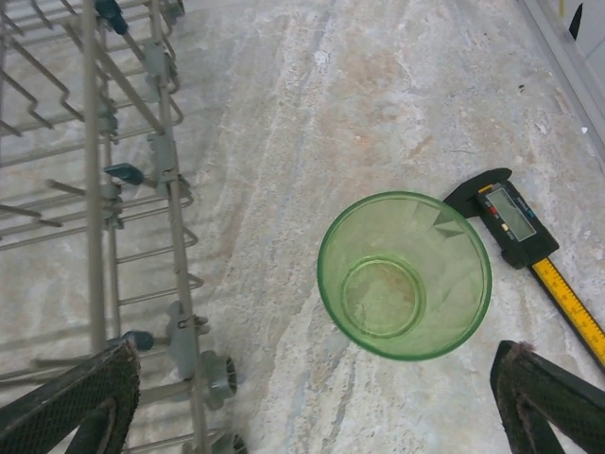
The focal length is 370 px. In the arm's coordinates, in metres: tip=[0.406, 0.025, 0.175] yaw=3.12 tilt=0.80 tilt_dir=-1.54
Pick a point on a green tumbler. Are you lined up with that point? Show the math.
Green tumbler: pixel (404, 271)
Where the gripper would land if lowered straight down: (326, 362)
Gap right in the picture: about 0.057 m
Gap up in the picture: about 0.062 m
Picture right, in the arm's axes = (cos(yaw), sin(yaw)) = (cos(3.12), sin(3.12)) = (-1.000, 0.022)
Picture up, in the arm's axes = (-sin(yaw), cos(yaw)) = (-0.022, -1.000)
Move = gap right * picture right + gap up * picture up = 0.057 * (-1.000, 0.022) + 0.062 * (-0.022, -1.000) = (-0.058, -0.061) m
Target = tip + move = (0.406, 0.025) + (-0.058, -0.061) = (0.348, -0.036) m
Length of the move = sqrt((-0.058)^2 + (-0.061)^2) = 0.084 m
Lined up (within 0.02 m)? 0.084 >= 0.02, so no
